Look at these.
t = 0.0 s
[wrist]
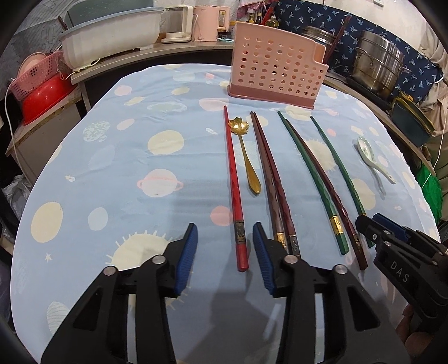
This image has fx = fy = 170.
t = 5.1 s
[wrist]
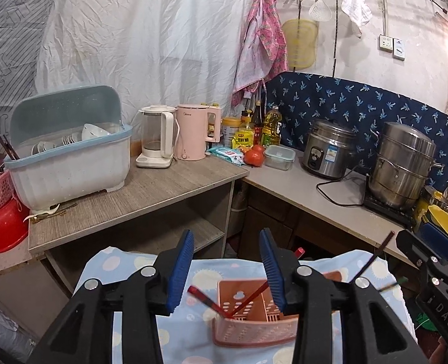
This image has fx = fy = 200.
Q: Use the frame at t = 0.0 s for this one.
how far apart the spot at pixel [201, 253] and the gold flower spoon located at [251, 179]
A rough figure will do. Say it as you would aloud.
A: nine centimetres
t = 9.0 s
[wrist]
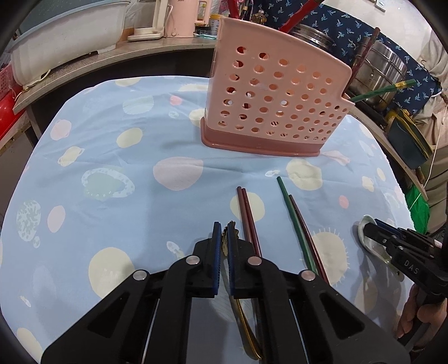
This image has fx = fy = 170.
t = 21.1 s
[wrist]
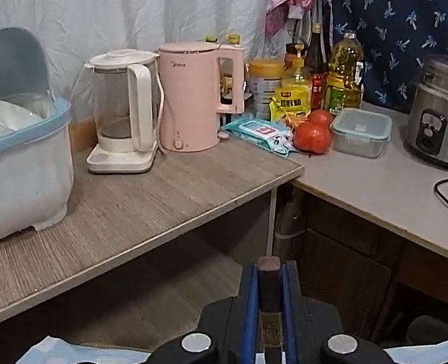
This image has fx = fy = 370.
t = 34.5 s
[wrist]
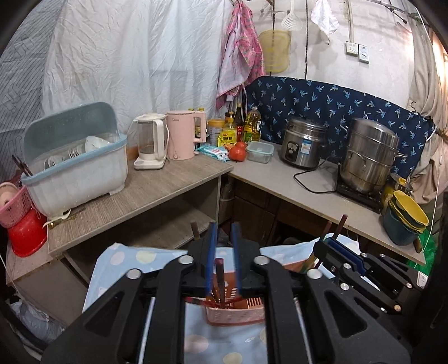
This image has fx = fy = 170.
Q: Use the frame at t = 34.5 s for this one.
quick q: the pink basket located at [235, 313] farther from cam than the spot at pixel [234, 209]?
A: no
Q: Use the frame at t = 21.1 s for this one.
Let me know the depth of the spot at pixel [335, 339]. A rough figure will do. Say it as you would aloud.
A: eight centimetres
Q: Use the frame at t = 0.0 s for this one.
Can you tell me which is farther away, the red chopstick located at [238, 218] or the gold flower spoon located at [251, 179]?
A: the gold flower spoon
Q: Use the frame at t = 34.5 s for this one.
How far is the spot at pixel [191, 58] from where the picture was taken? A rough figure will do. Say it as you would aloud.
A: eighty-one centimetres
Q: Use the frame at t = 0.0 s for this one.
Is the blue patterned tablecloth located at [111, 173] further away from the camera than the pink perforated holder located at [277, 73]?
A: no
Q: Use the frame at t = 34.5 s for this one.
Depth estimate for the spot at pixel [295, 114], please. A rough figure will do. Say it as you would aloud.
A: one hundred seven centimetres
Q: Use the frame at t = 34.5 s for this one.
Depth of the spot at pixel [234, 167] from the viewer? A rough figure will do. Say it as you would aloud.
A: eighty-five centimetres
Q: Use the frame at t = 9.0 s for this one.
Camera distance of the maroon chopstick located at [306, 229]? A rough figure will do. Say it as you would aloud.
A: sixteen centimetres
